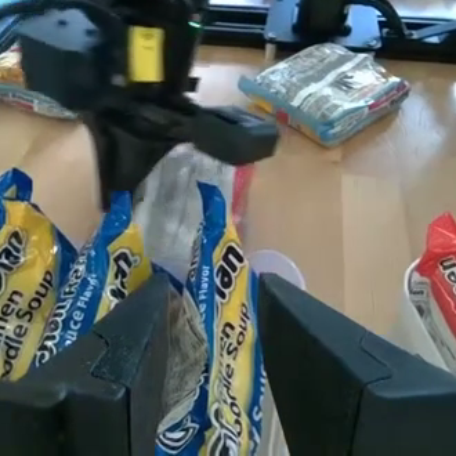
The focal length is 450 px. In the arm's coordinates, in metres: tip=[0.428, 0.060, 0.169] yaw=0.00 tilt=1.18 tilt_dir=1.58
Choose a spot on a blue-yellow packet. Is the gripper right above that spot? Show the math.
Blue-yellow packet: at (219, 429)
Spot straight below the gripper: (204, 405)
Offset right in the image ≈ 0.004 m
Offset up in the image ≈ -0.007 m
Image right, in the arm's axes = (cos(yaw), sin(yaw)) = (cos(0.00), sin(0.00)) = (1.000, 0.000)
Image up, in the arm's axes = (-sin(yaw), cos(yaw)) = (0.000, 1.000)
Move = offset right × image right + offset up × image up = 0.004 × (1.000, 0.000) + (-0.007) × (0.000, 1.000) = (0.004, -0.007) m
Goal = tip + move = (0.428, 0.060) + (0.004, -0.007) = (0.432, 0.053) m
Length of the move = √(0.004² + (-0.007)²) = 0.008 m
Lined up (within 0.02 m)? 0.008 < 0.02, so yes
